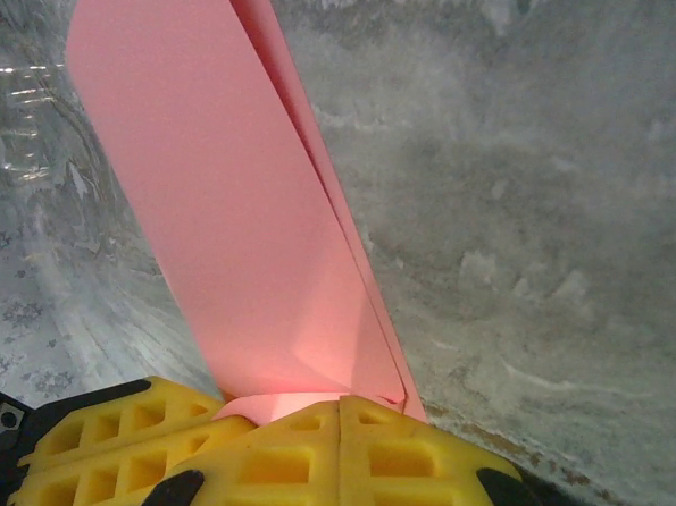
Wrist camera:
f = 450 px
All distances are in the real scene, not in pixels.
**Question:** Let me check the distance from pixel [0, 230] to pixel [316, 469]. Reply in plain English.
**Answer:** Looks like 0.756 m.

**Question:** Depth to pixel [316, 469], please. Reply in plain English.
**Answer:** About 0.065 m from the camera.

**Question:** Distance of pixel [270, 202] from camera < 0.04 m?
**Answer:** no

**Question:** distance camera pixel [0, 230]
Reply in plain English.
**Answer:** Roughly 0.637 m.

**Question:** Tell me: pixel [101, 320] or pixel [131, 131], which is nearer the camera? Reply in plain English.
**Answer:** Pixel [131, 131], I think.

**Question:** Guess how far pixel [330, 136] is from the lens. Reply in plain English.
**Answer:** It's 0.070 m away.

**Question:** What distance is pixel [368, 357] from the camera at? Reply in plain English.
**Answer:** Close to 0.082 m.

